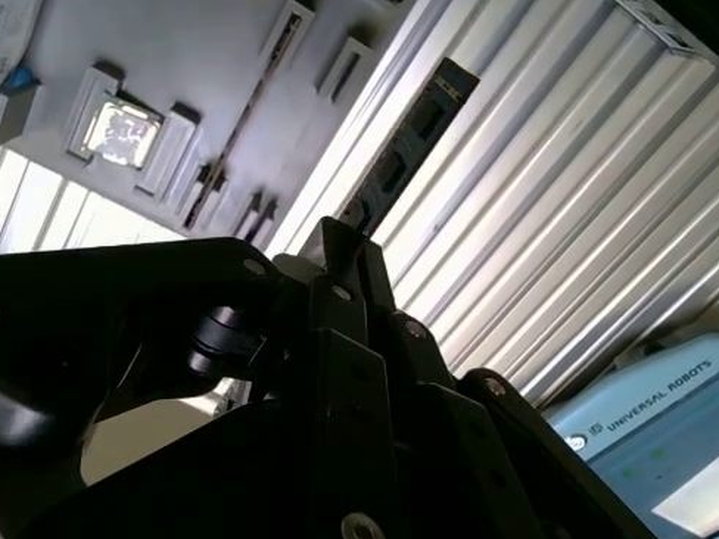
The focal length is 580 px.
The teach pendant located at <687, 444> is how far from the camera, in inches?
The teach pendant located at <687, 444> sits about 17.1 inches away.

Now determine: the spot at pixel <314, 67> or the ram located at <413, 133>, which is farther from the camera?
The spot at pixel <314, 67>, I'd say.

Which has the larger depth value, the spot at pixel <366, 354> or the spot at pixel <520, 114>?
My answer is the spot at pixel <520, 114>.

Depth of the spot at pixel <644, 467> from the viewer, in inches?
The depth is 17.4 inches.

